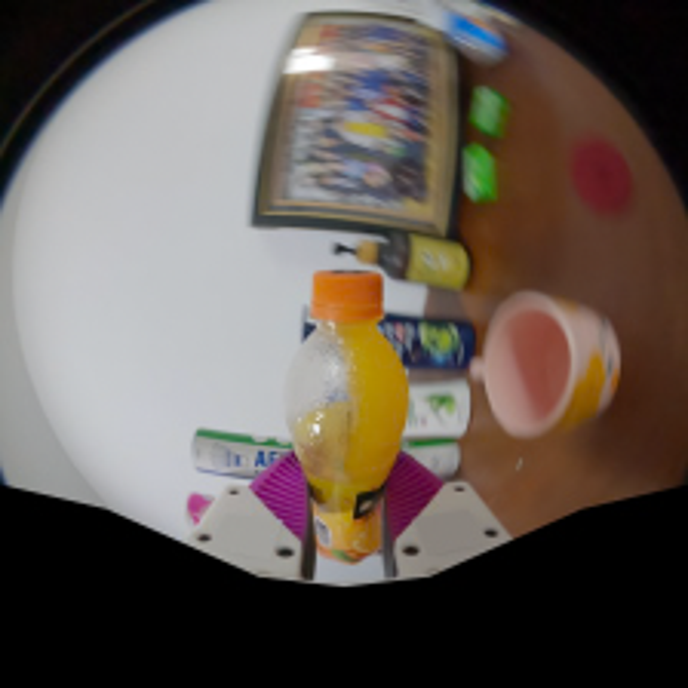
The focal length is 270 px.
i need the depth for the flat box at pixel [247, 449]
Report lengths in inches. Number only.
12.7
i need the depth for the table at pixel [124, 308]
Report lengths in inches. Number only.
18.9
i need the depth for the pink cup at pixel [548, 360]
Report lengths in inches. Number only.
7.7
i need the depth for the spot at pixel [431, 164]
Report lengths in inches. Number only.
14.3
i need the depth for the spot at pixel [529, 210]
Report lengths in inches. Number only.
9.1
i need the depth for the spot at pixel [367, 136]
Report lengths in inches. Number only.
13.8
